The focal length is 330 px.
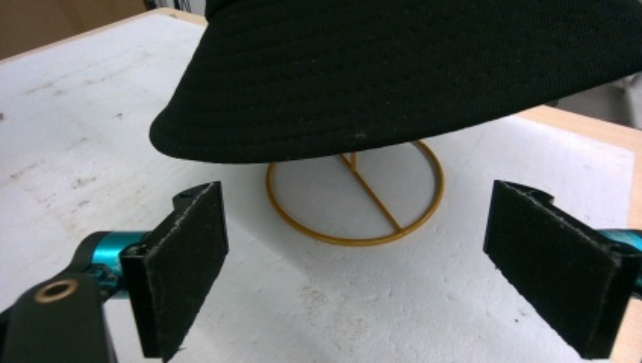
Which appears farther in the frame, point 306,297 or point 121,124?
point 121,124

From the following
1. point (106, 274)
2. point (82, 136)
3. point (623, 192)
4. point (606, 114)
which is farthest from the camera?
point (606, 114)

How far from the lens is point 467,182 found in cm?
28.6

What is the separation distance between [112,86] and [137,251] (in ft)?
1.548

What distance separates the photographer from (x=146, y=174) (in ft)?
1.025

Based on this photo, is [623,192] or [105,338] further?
[623,192]

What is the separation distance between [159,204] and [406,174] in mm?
218

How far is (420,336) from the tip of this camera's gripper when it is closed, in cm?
13.2

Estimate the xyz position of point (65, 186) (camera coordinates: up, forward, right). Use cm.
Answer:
(-0.5, 30.5, -23.8)

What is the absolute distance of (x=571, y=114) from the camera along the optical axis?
0.373 metres

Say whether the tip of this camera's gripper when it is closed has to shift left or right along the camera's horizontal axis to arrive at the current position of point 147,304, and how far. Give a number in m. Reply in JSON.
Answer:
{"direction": "left", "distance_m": 0.043}

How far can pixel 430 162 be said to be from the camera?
306mm

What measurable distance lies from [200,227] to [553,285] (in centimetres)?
8.7

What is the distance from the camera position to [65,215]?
0.280 m

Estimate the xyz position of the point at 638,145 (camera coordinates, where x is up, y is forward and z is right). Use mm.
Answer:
(35, 328, 318)

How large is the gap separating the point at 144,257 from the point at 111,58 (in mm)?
575

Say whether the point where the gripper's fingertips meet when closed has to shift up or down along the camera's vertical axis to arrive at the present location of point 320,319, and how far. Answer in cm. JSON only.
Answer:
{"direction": "down", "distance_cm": 8.1}

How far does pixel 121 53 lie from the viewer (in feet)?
1.712

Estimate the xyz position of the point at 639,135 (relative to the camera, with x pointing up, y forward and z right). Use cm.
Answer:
(4.8, 34.4, 33.6)

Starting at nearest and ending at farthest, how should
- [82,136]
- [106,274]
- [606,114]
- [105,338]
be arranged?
[105,338] < [106,274] < [82,136] < [606,114]

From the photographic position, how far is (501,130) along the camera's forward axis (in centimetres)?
33.6

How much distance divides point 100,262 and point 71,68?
1.851 feet

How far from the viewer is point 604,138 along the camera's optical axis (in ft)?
1.107

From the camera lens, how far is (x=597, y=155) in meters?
0.304

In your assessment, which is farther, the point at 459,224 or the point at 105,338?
the point at 459,224

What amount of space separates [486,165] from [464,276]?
12.3 cm

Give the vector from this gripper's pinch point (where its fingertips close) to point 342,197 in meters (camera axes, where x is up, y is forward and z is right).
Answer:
(-0.007, 0.168, 0.010)
